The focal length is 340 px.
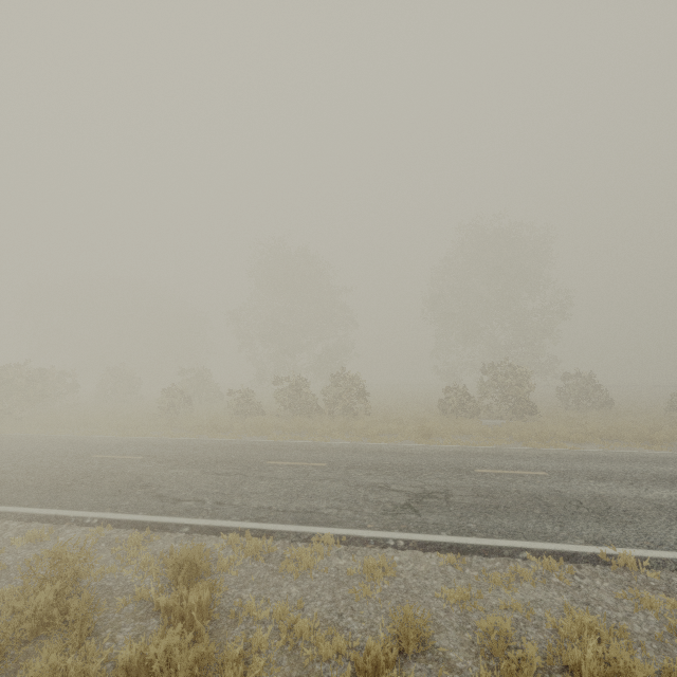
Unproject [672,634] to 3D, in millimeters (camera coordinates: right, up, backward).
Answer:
(3782, -3350, -3836)

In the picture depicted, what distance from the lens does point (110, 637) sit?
383 centimetres

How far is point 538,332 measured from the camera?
32281 millimetres

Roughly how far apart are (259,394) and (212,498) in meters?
32.8

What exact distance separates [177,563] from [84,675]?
1626mm

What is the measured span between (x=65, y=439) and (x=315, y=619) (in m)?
14.7

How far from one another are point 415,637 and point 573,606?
2286 millimetres

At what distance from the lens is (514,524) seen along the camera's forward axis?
613 cm

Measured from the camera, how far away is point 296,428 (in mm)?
16266

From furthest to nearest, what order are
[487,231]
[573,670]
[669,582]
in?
1. [487,231]
2. [669,582]
3. [573,670]

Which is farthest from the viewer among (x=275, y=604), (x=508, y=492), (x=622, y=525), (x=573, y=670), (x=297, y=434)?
(x=297, y=434)

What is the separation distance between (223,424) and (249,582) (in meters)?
12.2

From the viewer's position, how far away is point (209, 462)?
32.8 ft

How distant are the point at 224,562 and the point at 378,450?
23.7 feet

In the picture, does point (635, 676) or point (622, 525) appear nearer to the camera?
point (635, 676)

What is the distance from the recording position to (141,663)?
330cm

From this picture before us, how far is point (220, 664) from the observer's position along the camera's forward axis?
133 inches

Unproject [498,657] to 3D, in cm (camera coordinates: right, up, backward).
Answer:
(168, -333, -354)

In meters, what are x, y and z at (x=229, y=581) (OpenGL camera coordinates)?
(-1.57, -3.47, -4.84)

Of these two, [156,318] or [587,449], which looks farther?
[156,318]

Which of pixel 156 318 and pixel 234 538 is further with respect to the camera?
pixel 156 318
